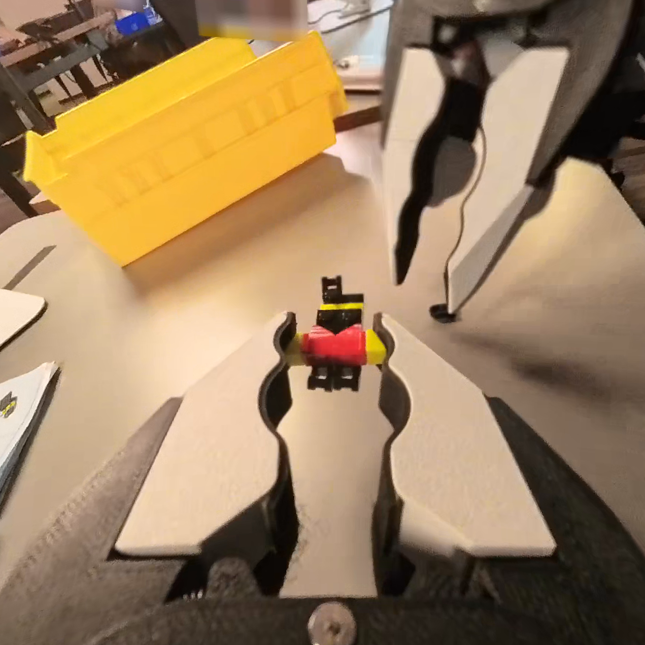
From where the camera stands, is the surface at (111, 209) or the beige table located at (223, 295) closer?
beige table located at (223, 295)
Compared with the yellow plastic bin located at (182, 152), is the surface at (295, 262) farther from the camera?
no
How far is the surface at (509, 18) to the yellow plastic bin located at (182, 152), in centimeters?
30.7
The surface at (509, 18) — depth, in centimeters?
14.9
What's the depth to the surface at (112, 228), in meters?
0.388
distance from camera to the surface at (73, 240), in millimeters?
515
